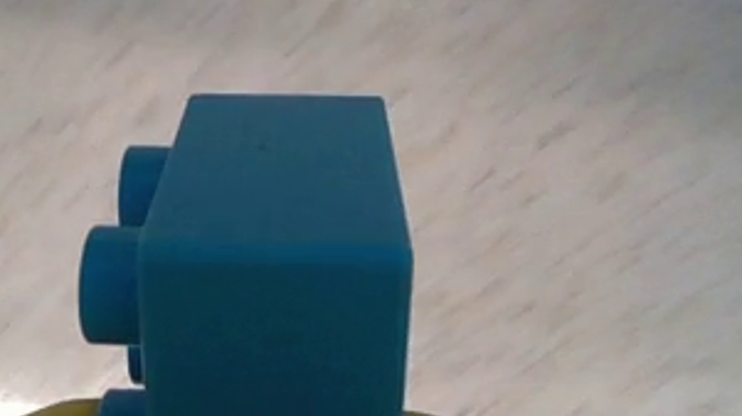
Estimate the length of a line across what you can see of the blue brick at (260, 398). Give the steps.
Real span: about 1.9 cm
Edge pixels: (142, 396), (404, 401)
Span in pixels = sqrt((404 - 142)^2 + (401 - 396)^2) = 262 px
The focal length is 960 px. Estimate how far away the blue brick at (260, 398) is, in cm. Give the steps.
Depth = focal length * real span / span in pixels = 960 * 1.9 / 262 = 7.0 cm
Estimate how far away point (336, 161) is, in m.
0.078
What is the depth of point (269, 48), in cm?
21.3
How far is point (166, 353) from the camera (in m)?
0.068
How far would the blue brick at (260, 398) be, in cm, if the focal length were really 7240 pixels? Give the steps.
Depth = focal length * real span / span in pixels = 7240 * 1.9 / 262 = 52.5 cm
